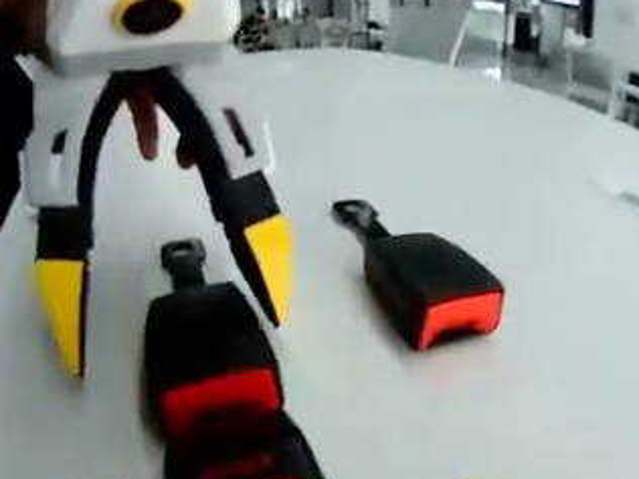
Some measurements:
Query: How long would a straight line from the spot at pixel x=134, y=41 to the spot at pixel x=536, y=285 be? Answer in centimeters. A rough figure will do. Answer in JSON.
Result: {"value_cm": 25}
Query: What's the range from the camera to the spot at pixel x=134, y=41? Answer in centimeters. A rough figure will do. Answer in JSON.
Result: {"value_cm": 14}
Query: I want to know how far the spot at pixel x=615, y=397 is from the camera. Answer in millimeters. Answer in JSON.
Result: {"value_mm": 164}
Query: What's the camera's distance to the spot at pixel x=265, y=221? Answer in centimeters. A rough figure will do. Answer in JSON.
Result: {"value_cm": 19}
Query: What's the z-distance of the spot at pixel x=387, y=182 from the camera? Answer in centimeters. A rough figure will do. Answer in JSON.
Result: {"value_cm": 37}
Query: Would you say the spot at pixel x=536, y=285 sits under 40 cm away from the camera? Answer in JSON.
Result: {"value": true}
